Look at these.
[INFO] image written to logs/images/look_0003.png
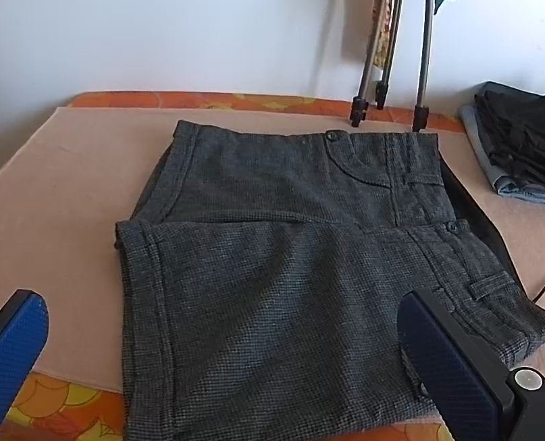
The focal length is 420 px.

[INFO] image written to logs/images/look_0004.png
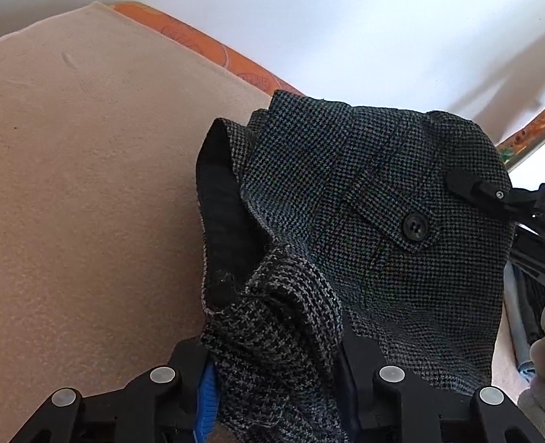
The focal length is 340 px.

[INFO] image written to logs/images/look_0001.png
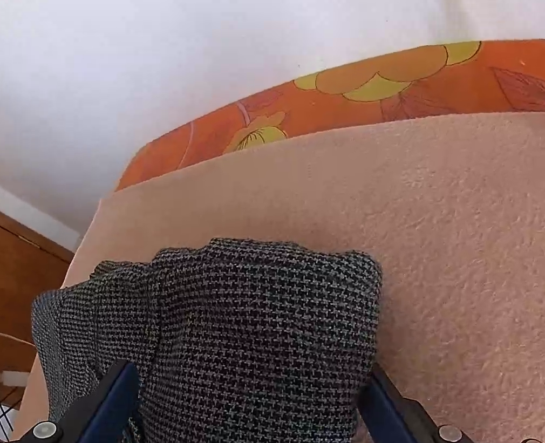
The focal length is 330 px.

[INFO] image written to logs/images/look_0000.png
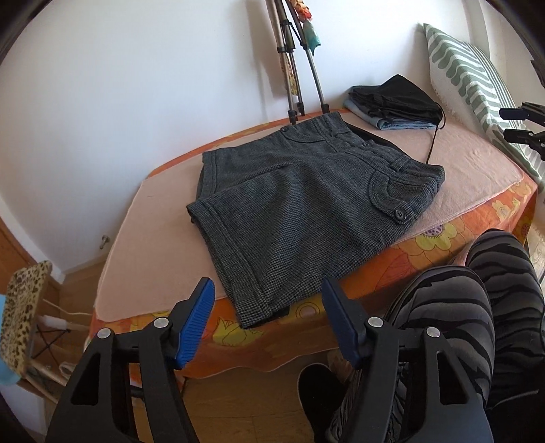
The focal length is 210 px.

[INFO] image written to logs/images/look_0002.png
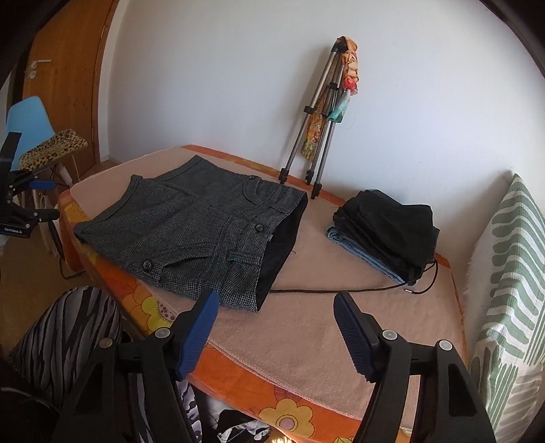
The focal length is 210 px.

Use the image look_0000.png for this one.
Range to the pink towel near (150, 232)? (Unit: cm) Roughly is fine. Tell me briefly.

Roughly 37 centimeters from the viewpoint.

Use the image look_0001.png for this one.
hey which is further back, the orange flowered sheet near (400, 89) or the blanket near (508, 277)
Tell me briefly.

It's the orange flowered sheet.

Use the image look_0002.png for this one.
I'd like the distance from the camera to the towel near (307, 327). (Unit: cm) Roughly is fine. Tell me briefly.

About 29 centimeters.

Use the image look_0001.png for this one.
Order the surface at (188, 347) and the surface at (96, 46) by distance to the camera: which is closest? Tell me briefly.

The surface at (188, 347).

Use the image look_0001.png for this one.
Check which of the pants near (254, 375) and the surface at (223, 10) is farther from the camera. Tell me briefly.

The surface at (223, 10) is further.

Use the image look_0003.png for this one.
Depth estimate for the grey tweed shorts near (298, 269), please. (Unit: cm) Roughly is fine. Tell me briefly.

Its depth is about 37 centimeters.

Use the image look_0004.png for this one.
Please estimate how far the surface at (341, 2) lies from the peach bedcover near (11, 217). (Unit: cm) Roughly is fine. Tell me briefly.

It's about 41 centimeters.

